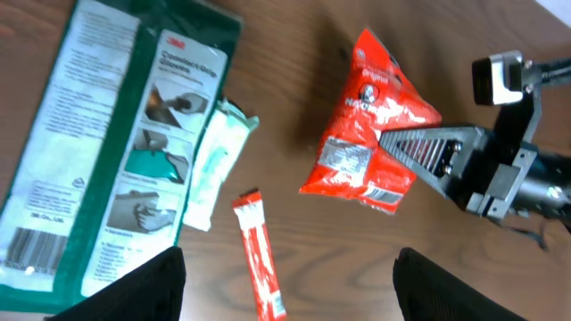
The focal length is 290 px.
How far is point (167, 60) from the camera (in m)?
0.257
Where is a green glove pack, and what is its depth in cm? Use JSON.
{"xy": [94, 209], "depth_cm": 23.7}
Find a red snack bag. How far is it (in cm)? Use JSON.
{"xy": [248, 209], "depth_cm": 31.9}
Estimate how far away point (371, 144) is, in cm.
26.8
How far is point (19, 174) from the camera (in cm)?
22.8
